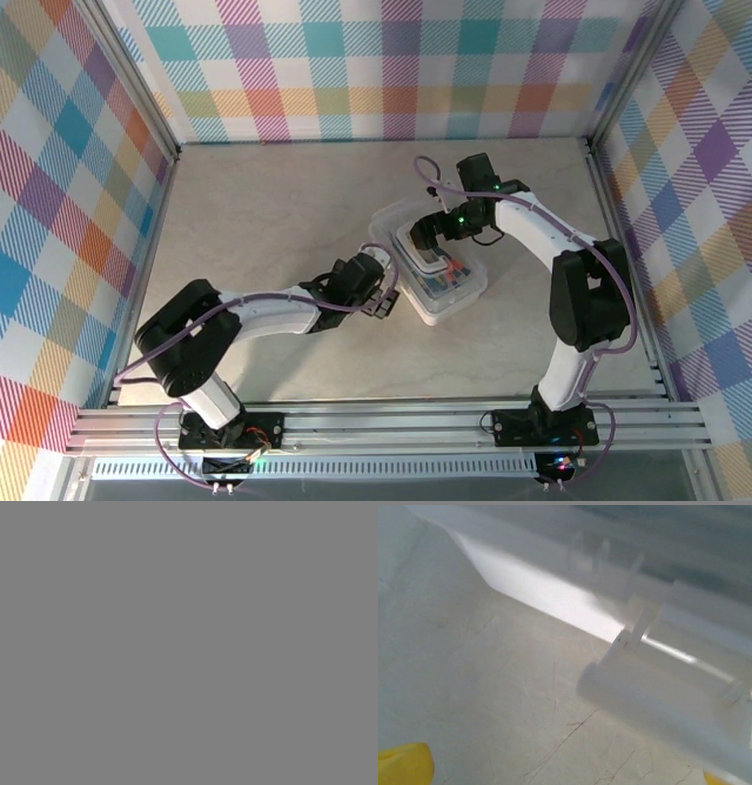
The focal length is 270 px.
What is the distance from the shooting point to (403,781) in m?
0.077

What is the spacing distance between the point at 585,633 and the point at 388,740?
123 mm

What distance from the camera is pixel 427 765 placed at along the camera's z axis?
0.090 meters

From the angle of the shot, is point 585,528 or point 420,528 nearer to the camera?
point 585,528

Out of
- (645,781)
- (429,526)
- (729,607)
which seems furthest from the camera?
(429,526)

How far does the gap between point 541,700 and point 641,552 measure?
0.306 feet

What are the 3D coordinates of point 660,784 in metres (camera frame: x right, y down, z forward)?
(0.044, 0.065, 0.123)

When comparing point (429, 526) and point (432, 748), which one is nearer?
point (432, 748)

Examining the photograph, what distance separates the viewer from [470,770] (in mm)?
135

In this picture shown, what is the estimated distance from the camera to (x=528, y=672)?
0.149 meters

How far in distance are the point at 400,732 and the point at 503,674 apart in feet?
0.213

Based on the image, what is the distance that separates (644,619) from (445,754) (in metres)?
0.122

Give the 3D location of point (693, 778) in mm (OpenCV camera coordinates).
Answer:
(60, 62, 122)

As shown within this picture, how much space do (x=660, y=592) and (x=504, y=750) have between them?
10.9 centimetres

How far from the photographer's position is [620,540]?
7.7 cm

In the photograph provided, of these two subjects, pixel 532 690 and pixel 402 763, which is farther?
pixel 532 690

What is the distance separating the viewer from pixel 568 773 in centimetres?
12.9

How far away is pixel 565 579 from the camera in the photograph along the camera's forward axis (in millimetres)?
87

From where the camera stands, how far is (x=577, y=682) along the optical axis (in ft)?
0.471

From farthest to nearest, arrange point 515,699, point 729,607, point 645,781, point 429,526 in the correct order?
point 429,526 → point 515,699 → point 645,781 → point 729,607

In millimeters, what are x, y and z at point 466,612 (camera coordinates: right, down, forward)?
(-60, -20, 167)

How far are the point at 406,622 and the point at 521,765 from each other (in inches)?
4.51

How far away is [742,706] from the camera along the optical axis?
0.082 metres
